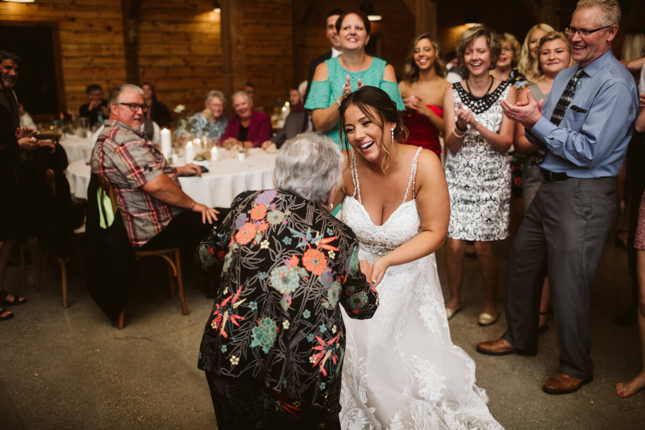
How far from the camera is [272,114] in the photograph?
8.93 m

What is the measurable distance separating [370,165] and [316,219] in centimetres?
78

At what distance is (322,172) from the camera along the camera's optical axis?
1.34 metres

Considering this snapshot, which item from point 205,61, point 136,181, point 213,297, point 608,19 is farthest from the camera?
point 205,61

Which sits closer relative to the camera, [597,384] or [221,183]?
[597,384]

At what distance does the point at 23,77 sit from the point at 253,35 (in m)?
3.85

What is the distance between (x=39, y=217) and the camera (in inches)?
120

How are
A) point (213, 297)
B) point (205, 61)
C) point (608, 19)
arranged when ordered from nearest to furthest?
point (608, 19), point (213, 297), point (205, 61)

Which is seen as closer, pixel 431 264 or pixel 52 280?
pixel 431 264

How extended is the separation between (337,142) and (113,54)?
21.4 feet

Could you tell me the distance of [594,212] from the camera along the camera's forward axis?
2043 millimetres

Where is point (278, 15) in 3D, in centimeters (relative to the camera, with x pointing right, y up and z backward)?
(-84, 375, -921)

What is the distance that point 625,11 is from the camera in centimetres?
691

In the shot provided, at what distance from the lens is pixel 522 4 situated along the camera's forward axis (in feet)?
22.1

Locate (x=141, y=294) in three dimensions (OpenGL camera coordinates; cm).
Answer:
(-127, -56, -343)

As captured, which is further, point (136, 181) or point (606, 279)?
point (606, 279)

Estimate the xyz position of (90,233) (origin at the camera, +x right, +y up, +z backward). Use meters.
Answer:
(-1.35, -0.10, -2.84)

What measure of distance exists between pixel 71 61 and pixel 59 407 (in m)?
6.88

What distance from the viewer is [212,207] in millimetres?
3389

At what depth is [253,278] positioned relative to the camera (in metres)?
1.25

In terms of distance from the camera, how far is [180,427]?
2.05 meters

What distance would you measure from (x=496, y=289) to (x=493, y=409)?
0.99 metres

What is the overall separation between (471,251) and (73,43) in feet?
22.5
